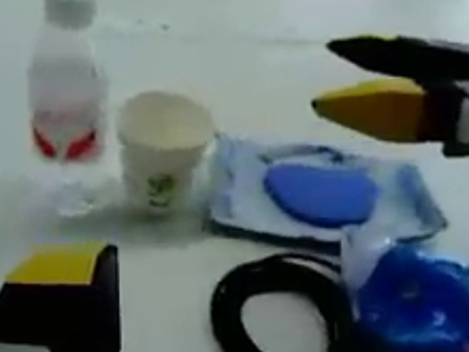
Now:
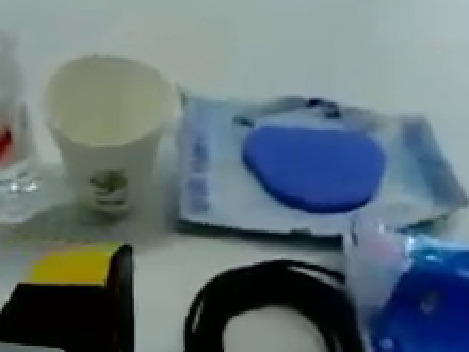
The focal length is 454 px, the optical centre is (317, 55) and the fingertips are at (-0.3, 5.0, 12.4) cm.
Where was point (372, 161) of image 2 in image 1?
[367, 192]
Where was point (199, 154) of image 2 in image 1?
[229, 176]
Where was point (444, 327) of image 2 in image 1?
[425, 315]
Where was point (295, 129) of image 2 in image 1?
[305, 167]
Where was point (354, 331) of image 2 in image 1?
[349, 315]
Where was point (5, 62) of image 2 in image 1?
[100, 81]
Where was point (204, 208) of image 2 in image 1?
[230, 215]
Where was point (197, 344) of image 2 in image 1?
[219, 314]
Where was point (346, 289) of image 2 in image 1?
[343, 283]
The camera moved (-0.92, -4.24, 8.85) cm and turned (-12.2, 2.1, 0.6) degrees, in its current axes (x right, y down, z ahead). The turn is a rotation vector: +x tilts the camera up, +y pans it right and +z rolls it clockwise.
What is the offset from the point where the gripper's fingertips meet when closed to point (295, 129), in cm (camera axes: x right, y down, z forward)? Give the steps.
In image 1: (305, 167)
Lens distortion: small
Without the rotation = (305, 167) rotated by (12.2, -2.1, -0.6) degrees = (289, 68)
Parallax in y = 68 - 129 = -61 px
Pixels from centre = 68 - 55 = 13 px
Depth = (focal length * move down - pixels from centre * move ahead) / parallax = (454 * (-4.24) - 13 * 8.85) / (-61) = (-1924.96 - 115.05) / (-61) = -2040.01 / (-61) = 33.4 cm
Right of the camera = (x - centre x) * depth / focal length = (295 - 317) * 33.4 / 454 = -1.6 cm
Down from the camera = (y - centre y) * depth / focal length = (129 - 55) * 33.4 / 454 = 5.4 cm
From the fingertips = (right, down, depth) - fingertips = (-1.6, 5.4, 33.4) - (-0.3, 5.0, 12.4) = (-1.3, 0.4, 21.0) cm
If I closed now, would that point be between the fingertips? no
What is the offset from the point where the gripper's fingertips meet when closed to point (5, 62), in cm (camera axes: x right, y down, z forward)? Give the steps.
In image 1: (100, 81)
Lens distortion: large, but it has little effect on this depth
Without the rotation = (100, 81) rotated by (12.2, -2.1, -0.6) degrees = (77, -14)
Parallax in y = -14 - 62 = -76 px
Pixels from centre = -14 - 55 = -69 px
Depth = (focal length * move down - pixels from centre * move ahead) / parallax = (454 * (-4.24) - (-69) * 8.85) / (-76) = (-1924.96 - (-610.65)) / (-76) = -1314.31 / (-76) = 17.3 cm
Right of the camera: about -14.4 cm
Down from the camera: about 0.3 cm
From the fingertips = (right, down, depth) - fingertips = (-14.4, 0.3, 17.3) - (-0.3, 5.0, 12.4) = (-14.1, -4.7, 4.9) cm
If I closed now, would that point be between the fingertips? no
